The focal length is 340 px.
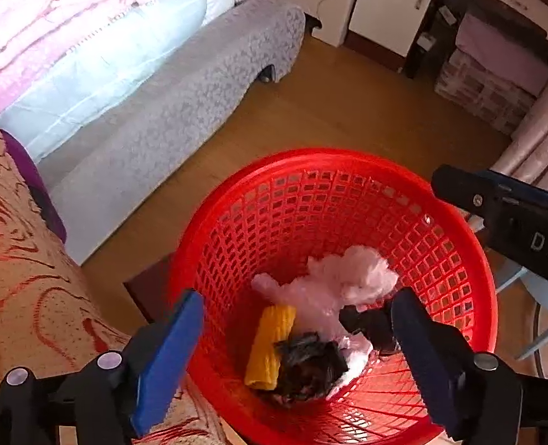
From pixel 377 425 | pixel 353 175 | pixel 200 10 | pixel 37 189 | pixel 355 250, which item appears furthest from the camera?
pixel 200 10

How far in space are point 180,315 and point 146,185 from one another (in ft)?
2.498

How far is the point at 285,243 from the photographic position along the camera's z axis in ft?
0.972

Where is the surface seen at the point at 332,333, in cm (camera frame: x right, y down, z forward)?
(5.0, 9.8, 28.6)

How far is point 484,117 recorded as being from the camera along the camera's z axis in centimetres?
119.3

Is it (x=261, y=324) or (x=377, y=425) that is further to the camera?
(x=261, y=324)

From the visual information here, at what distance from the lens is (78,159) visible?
1.895 ft

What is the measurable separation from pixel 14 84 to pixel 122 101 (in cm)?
25.8

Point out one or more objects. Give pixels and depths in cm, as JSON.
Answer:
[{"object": "pink plastic bag", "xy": [351, 282], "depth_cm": 28.6}, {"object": "yellow corn cob", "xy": [267, 348], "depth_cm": 28.0}, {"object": "red basket", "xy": [235, 227], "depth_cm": 23.4}]

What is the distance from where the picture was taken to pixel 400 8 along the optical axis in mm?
1066

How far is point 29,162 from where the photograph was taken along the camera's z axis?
48.8 cm

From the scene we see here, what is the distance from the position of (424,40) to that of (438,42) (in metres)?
0.122

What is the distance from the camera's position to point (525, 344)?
2.439 feet

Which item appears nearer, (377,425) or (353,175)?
(377,425)

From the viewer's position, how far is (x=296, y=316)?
0.303m

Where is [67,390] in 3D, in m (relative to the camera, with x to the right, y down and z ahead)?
(-0.054, 0.043, 0.068)

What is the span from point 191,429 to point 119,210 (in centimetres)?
72.8

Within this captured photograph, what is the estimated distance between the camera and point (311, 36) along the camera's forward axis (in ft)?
4.455
